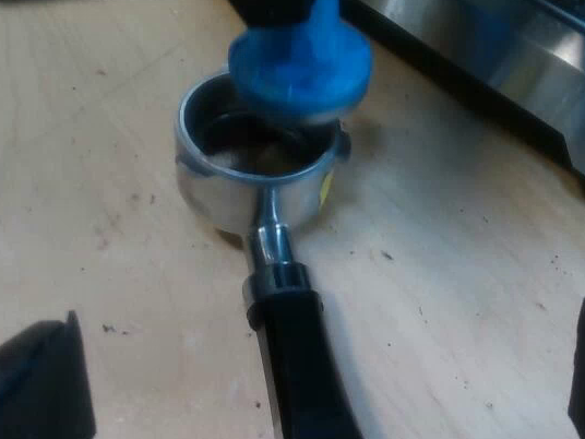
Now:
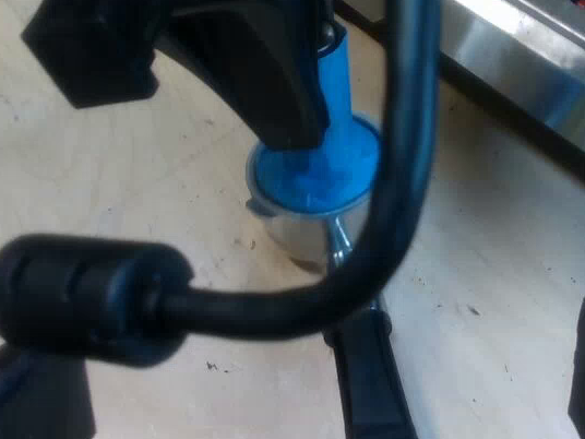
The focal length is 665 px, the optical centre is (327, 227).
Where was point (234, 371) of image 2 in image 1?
[133, 333]
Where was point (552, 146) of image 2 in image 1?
[463, 89]
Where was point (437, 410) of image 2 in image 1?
[351, 357]
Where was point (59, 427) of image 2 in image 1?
on the gripper
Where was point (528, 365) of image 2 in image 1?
[443, 306]
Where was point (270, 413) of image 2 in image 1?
[173, 373]
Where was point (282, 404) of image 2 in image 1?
[186, 363]
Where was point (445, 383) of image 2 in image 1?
[359, 330]
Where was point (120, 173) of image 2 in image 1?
[2, 129]
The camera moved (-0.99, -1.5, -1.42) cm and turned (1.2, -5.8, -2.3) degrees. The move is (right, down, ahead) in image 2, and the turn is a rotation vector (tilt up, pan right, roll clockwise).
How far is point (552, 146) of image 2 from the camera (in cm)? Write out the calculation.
Match in image 1: (463, 89)
Lens distortion: small
Without the rotation = (463, 89) rotated by (-1.2, 5.8, 2.3) degrees = (539, 107)
Shift in y = 107 - 146 = -39 px
Pixels from centre = 107 - 227 = -120 px
Depth = (focal length * move down - pixels from centre * move ahead) / shift = (665 * (-1.5) - (-120) * (-1.42)) / (-39) = (-997.5 - 170.4) / (-39) = -1167.9 / (-39) = 29.9 cm
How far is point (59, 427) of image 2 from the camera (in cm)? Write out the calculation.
Match in image 1: it moves with the camera, so can't triangulate
Depth ~ 9.3 cm
